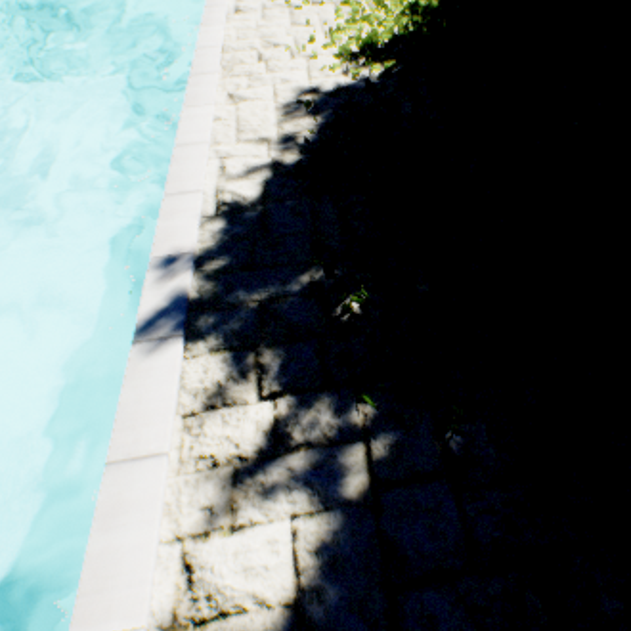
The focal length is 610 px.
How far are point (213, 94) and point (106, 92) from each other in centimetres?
886

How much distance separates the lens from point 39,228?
9900mm

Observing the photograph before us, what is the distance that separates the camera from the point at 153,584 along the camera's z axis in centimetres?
298

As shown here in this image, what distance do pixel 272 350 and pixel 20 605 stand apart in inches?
128

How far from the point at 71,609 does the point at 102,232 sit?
5.64 meters

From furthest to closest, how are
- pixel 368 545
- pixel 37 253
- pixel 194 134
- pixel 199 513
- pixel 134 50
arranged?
pixel 134 50
pixel 37 253
pixel 194 134
pixel 199 513
pixel 368 545

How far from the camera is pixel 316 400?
3.54 m

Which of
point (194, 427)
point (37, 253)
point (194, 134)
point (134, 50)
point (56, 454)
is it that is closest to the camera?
point (194, 427)

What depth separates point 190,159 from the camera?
18.3ft

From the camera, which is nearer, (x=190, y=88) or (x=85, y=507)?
(x=85, y=507)

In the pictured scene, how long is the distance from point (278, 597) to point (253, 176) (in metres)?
3.49

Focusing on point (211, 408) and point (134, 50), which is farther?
point (134, 50)

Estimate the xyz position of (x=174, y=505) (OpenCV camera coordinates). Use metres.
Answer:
(-0.65, 0.90, 3.23)

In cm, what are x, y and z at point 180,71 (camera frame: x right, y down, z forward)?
(-317, -593, 1483)

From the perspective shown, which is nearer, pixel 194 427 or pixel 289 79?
pixel 194 427

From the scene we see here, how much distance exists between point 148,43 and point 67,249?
8.47 metres

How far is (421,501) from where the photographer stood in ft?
9.91

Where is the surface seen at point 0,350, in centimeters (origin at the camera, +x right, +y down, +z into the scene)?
(-356, 34, 785)

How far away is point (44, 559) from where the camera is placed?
5731 mm

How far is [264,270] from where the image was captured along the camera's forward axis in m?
4.41

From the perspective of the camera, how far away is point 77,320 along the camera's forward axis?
26.5 ft

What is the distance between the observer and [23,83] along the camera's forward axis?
15225mm

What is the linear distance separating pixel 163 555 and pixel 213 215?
2698mm
